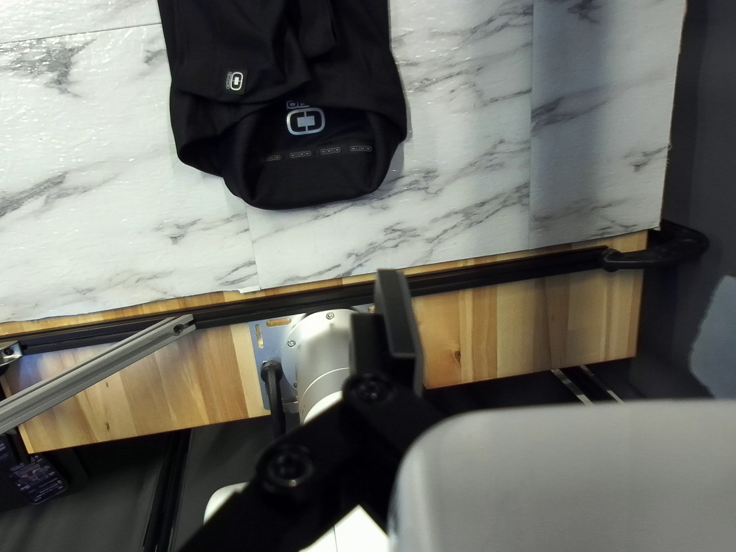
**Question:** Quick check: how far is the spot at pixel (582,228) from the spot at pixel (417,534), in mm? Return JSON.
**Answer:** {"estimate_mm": 626}

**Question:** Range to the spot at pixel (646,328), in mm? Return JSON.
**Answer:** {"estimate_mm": 736}

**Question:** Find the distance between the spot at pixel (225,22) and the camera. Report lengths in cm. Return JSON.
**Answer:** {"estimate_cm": 48.1}

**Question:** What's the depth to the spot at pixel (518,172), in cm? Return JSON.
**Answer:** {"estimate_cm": 60.3}

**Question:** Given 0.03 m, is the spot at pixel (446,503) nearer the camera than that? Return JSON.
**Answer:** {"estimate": false}

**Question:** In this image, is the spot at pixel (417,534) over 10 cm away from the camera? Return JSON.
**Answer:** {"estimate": false}

